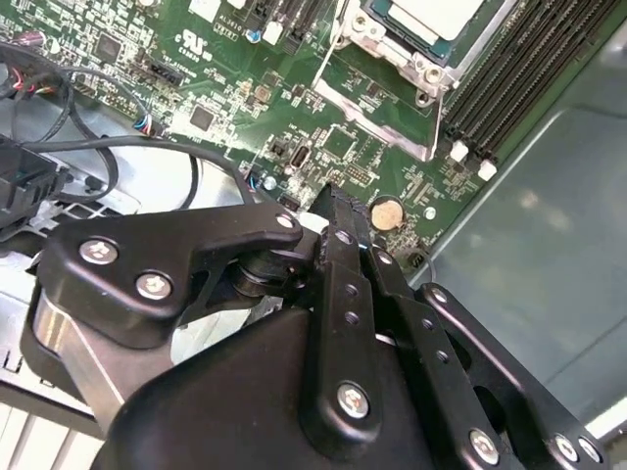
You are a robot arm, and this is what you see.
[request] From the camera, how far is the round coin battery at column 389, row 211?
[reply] 23.9 cm
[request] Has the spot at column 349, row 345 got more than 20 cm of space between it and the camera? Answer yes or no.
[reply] no
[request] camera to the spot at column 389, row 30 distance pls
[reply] 19.7 cm
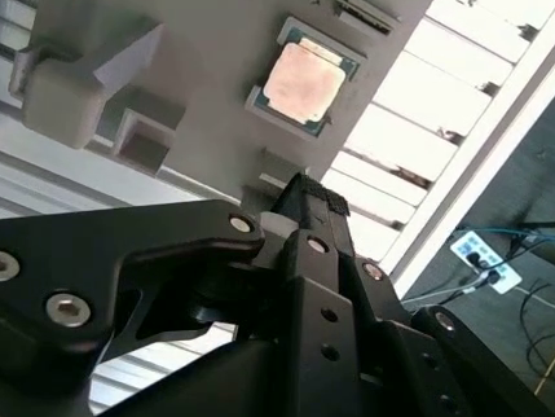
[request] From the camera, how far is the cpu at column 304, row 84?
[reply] 33.0 cm
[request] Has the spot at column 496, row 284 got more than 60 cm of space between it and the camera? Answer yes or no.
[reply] yes
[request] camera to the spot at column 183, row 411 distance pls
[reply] 6.9 cm
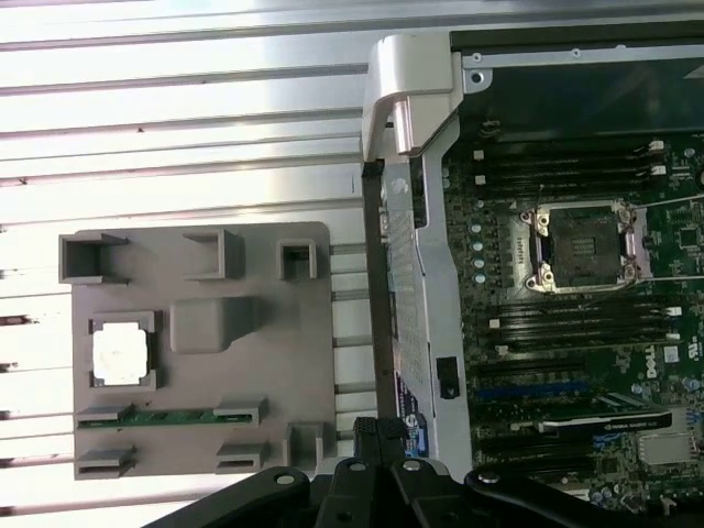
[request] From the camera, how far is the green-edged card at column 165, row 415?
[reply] 35.3 cm
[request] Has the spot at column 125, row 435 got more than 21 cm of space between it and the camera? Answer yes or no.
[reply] yes
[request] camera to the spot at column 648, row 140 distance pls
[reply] 36.5 cm
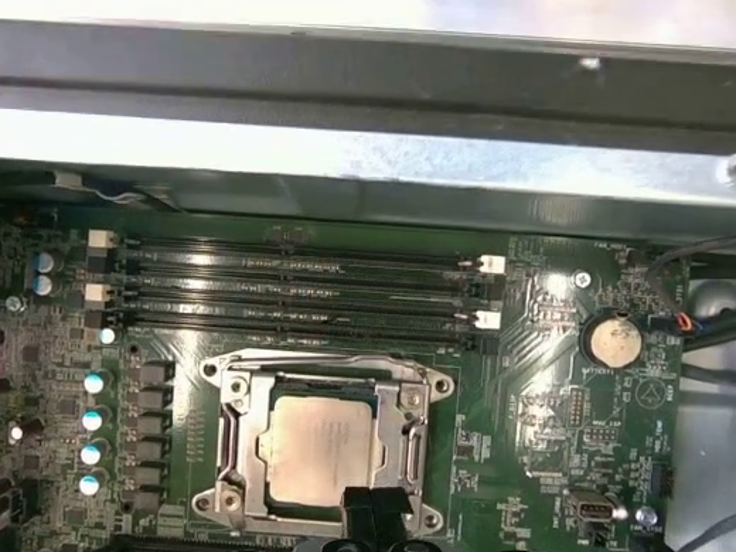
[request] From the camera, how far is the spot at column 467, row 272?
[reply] 22.3 cm
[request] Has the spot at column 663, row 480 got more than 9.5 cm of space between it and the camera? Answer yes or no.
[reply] yes
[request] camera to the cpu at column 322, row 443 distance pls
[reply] 22.0 cm
